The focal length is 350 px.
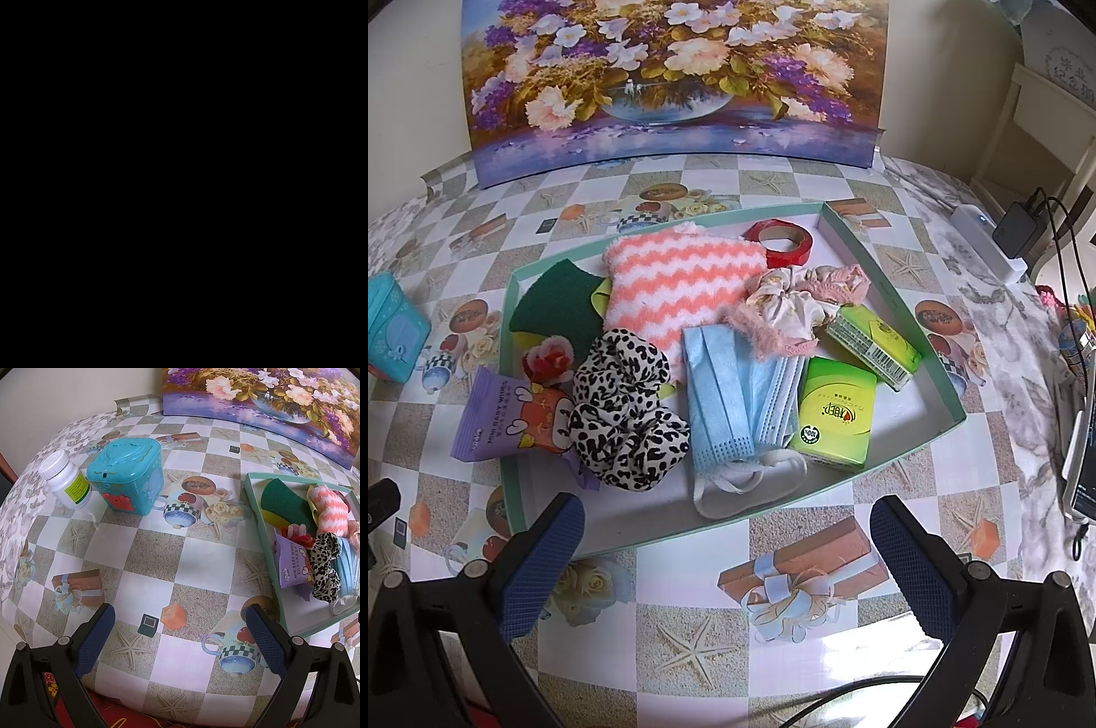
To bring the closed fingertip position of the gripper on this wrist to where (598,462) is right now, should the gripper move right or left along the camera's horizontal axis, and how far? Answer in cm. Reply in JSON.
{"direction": "left", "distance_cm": 7.1}

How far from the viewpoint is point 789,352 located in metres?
0.19

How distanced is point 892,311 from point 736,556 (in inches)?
8.22

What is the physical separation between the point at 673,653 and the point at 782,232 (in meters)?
0.33

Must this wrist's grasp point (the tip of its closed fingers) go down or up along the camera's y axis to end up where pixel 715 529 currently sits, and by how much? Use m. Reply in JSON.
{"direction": "down", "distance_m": 0.048}

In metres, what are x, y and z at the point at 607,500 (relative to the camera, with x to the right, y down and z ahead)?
(-0.075, 0.081, 0.186)

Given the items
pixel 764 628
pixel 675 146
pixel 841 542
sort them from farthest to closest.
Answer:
1. pixel 675 146
2. pixel 841 542
3. pixel 764 628

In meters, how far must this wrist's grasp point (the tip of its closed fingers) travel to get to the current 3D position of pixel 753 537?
0.08

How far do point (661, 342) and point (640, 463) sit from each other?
7.3 centimetres

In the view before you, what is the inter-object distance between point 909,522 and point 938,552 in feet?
0.05

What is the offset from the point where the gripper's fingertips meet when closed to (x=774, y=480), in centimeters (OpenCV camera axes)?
(2.8, 2.1, 7.0)

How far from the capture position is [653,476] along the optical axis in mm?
168

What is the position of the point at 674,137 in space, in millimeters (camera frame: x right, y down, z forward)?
(-72, -300, 377)

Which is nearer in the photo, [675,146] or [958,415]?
[958,415]

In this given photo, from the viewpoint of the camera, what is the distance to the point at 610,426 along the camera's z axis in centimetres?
17.4

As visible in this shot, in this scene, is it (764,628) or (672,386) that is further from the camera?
(672,386)

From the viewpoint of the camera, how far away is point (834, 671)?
5.36 inches

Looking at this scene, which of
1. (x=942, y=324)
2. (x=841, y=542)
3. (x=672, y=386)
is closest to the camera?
(x=841, y=542)

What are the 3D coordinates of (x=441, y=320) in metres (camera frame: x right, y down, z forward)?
(-0.296, -0.054, 0.258)

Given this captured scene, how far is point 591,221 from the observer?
1.044ft

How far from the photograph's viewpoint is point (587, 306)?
221 mm

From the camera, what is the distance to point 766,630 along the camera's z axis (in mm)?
152

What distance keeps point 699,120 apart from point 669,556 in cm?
46.6

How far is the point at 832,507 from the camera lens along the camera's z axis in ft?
0.63

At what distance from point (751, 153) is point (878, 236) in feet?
0.68

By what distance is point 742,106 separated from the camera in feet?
1.15

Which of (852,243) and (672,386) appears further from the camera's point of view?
(852,243)
